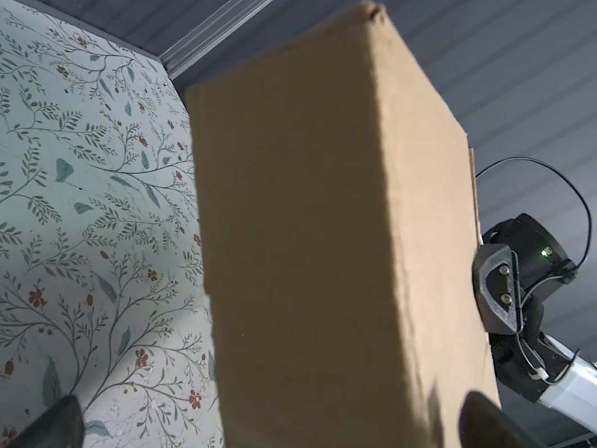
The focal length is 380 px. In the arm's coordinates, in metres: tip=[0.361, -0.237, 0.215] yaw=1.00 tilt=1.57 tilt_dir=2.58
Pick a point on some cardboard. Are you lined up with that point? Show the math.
Cardboard: at (335, 159)
Spot straight below the gripper: (266, 418)
Offset right in the picture ≈ -0.039 m (measured parallel to the ground, though from here the point appears right of the landing spot)
Offset up in the picture ≈ 0.013 m
Picture right, in the arm's axes = (cos(yaw), sin(yaw)) = (cos(1.00), sin(1.00)) = (0.540, 0.841)
Picture up, in the arm's axes = (-sin(yaw), cos(yaw)) = (-0.841, 0.540)
Move = offset right * picture right + offset up * picture up = -0.039 * (0.540, 0.841) + 0.013 * (-0.841, 0.540) = (-0.032, -0.026) m
Goal = tip + move = (0.361, -0.237) + (-0.032, -0.026) = (0.329, -0.263) m
Distance to move = sqrt((-0.032)^2 + (-0.026)^2) = 0.041 m
Lined up (within 0.02 m)? 0.041 >= 0.02, so no
